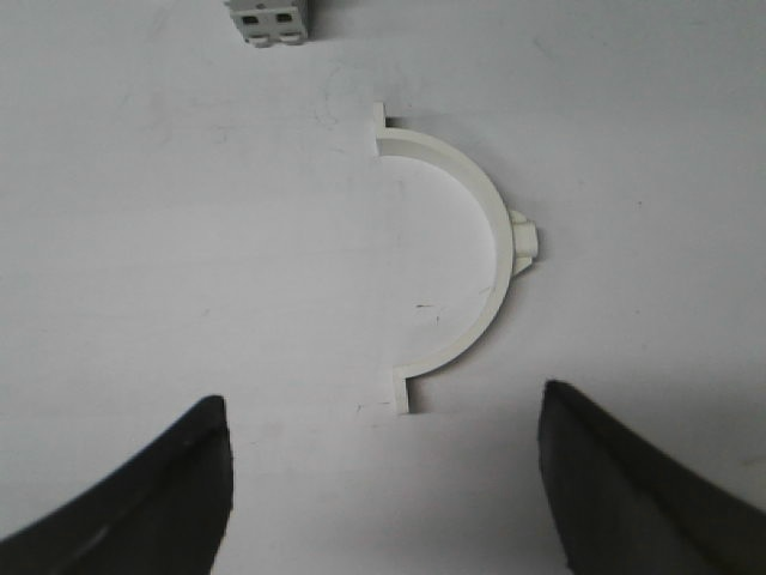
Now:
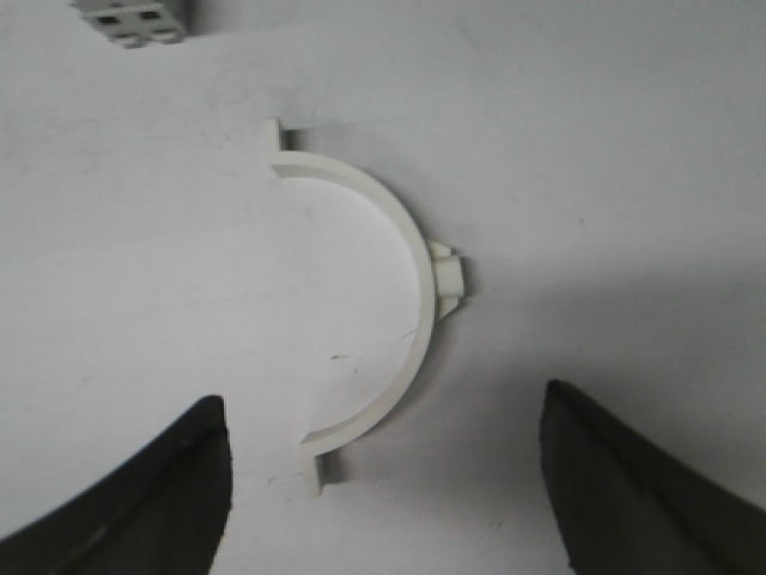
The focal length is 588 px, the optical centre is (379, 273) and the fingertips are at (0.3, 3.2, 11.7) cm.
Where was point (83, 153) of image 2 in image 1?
[215, 127]
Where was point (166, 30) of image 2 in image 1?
[292, 33]
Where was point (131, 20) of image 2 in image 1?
[267, 22]
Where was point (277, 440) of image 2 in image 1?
[367, 372]
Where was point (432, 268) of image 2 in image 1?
[512, 230]
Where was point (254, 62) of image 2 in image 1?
[362, 63]
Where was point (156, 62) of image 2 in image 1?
[280, 59]
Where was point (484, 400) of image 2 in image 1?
[550, 349]
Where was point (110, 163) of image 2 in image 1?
[238, 136]
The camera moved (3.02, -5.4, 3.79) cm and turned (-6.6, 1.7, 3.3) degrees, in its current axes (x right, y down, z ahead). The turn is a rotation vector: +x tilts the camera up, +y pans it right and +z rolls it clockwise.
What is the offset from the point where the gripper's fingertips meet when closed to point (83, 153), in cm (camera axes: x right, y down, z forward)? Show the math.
Match in image 1: (215, 127)
Lens distortion: small
Corrected for the turn = (215, 127) rotated by (6.6, -1.7, -3.3) degrees = (179, 62)
Disparity in x = 179 - 83 = 96 px
Pixels from centre = 179 - 379 = -200 px
Depth = (focal length · move right - pixels from centre · move ahead) / disparity = (588 · 3.02 - (-200) · 3.79) / 96 = (1775.76 - (-758)) / 96 = 2533.76 / 96 = 26.4 cm
Right of the camera ≈ -13.2 cm
Down from the camera ≈ -5.3 cm
Offset = (right, down, depth) - fingertips = (-13.2, -5.3, 26.4) - (0.3, 3.2, 11.7) = (-13.5, -8.5, 14.7) cm
Between the fingers? no
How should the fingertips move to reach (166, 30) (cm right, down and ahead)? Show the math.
Match in image 1: (292, 33)
Lens distortion: small
Corrected for the turn = (292, 33) rotated by (6.6, -1.7, -3.3) degrees = (252, -45)
Disparity in x = 252 - 166 = 86 px
Pixels from centre = 252 - 379 = -127 px
Depth = (focal length · move right - pixels from centre · move ahead) / disparity = (588 · 3.02 - (-127) · 3.79) / 86 = (1775.76 - (-481.33)) / 86 = 2257.09 / 86 = 26.2 cm
Right of the camera ≈ -9.4 cm
Down from the camera ≈ -10.7 cm
Offset = (right, down, depth) - fingertips = (-9.4, -10.7, 26.2) - (0.3, 3.2, 11.7) = (-9.7, -13.9, 14.5) cm
Between the fingers? no
